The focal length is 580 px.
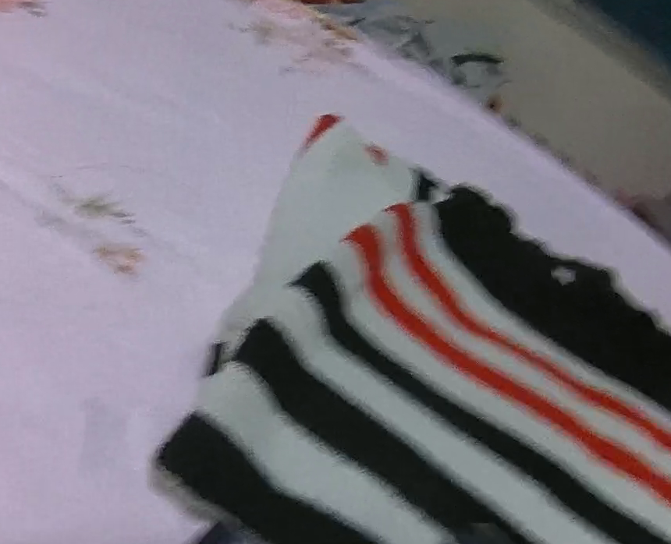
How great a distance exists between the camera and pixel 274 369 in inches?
7.52

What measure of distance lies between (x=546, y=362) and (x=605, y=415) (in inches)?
1.62

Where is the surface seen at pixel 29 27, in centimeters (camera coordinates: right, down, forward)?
(-19.4, -16.8, 31.8)

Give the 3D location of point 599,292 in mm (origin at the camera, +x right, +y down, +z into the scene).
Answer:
(185, 9, 383)

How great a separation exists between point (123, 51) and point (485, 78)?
51.26 inches

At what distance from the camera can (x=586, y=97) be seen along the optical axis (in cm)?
178.1

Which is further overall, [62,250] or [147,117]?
[147,117]

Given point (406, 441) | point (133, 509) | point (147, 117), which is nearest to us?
point (133, 509)

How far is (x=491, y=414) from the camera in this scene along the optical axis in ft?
0.75

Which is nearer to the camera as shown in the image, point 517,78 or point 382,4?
point 382,4

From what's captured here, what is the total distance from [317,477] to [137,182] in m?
0.15

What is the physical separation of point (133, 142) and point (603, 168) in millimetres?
1917

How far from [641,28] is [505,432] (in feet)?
6.49

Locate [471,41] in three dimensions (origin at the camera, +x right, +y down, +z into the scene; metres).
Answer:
(0.367, -0.661, 1.522)

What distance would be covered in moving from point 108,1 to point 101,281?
1.003ft

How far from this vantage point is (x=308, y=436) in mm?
182

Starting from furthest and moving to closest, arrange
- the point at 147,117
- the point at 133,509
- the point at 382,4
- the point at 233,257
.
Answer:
the point at 382,4 > the point at 147,117 > the point at 233,257 > the point at 133,509

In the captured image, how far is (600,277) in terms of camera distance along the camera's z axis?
1.302 feet

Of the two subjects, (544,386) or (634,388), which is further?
(634,388)

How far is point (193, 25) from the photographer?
0.42 metres

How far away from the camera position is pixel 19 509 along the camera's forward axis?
128 mm

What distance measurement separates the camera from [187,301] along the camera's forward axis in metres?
0.21

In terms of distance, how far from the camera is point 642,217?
4.701 ft
